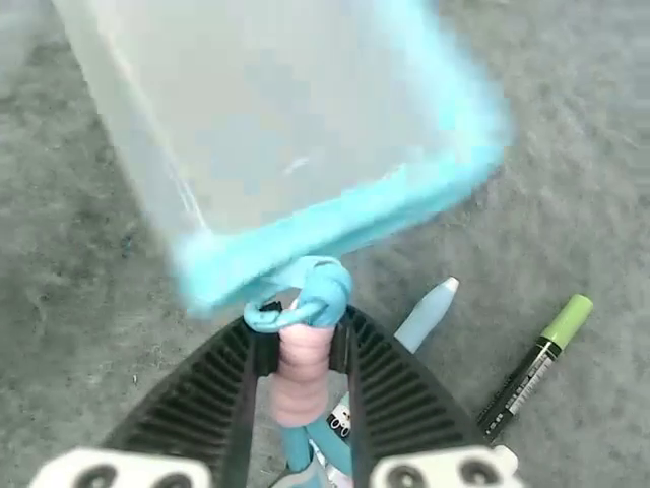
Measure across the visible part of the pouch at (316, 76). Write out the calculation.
True size: about 15.3 cm
Opposite edges: (120, 162), (441, 22)
Apparent size = sqrt((441 - 120)^2 + (162 - 22)^2) = 350 px
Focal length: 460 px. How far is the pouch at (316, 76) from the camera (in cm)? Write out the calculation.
Distance = focal length * true size / apparent size = 460 * 15.3 / 350 = 20.1 cm
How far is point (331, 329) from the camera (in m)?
0.125
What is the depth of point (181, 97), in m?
0.190
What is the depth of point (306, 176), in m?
0.189
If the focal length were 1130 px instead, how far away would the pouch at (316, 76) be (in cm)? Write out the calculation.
Distance = focal length * true size / apparent size = 1130 * 15.3 / 350 = 49.4 cm
